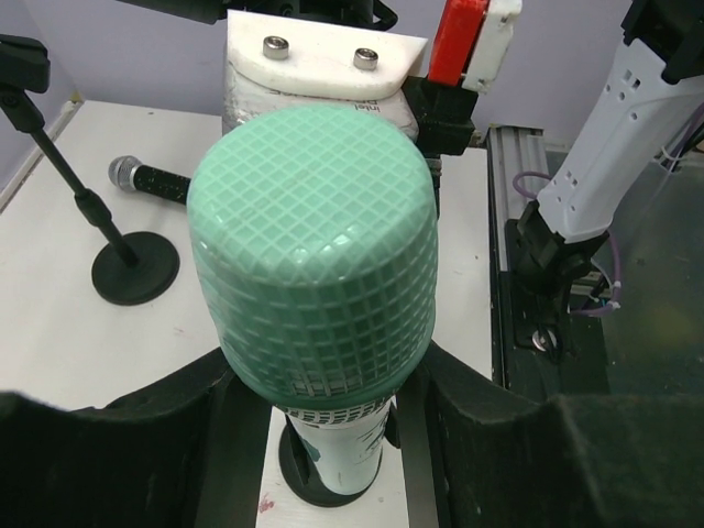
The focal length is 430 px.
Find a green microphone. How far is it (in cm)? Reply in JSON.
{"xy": [311, 200], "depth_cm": 6.4}
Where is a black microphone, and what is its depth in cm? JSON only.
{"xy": [128, 175], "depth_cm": 61.0}
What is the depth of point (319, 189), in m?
0.065
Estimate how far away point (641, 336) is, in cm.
54.6
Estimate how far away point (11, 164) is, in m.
0.653
